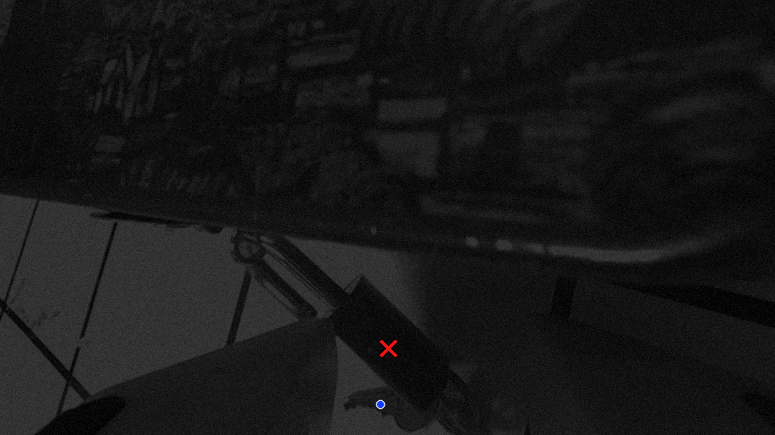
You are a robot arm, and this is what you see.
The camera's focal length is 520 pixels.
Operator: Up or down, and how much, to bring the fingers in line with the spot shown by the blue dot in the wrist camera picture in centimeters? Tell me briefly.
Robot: I'd say 3.4 centimetres down.
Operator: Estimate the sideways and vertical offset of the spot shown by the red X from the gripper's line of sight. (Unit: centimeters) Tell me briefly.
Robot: You'd go 0.7 centimetres left and 0.1 centimetres down.
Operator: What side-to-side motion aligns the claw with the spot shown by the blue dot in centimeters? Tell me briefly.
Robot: That's 1.1 centimetres left.
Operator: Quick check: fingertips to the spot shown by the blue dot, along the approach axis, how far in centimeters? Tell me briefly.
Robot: I'd say 1.3 centimetres.
